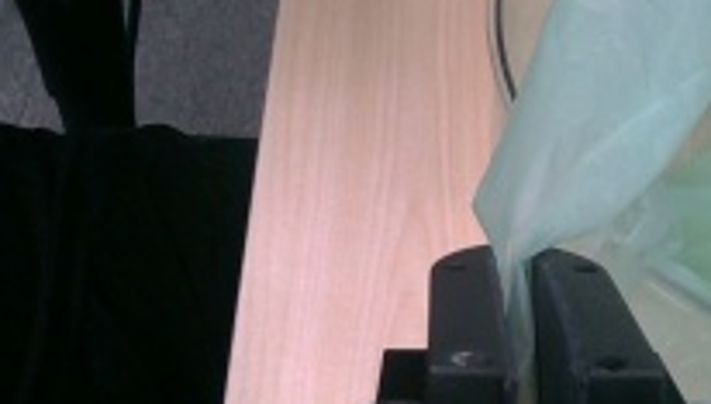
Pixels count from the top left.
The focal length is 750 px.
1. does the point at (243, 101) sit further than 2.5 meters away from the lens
no
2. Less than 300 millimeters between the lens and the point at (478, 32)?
no
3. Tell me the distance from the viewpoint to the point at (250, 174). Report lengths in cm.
46.3 centimeters
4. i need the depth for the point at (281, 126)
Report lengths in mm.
344 millimeters
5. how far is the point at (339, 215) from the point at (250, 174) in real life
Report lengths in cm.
15.5 centimeters
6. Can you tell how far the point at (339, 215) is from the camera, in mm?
320 millimeters
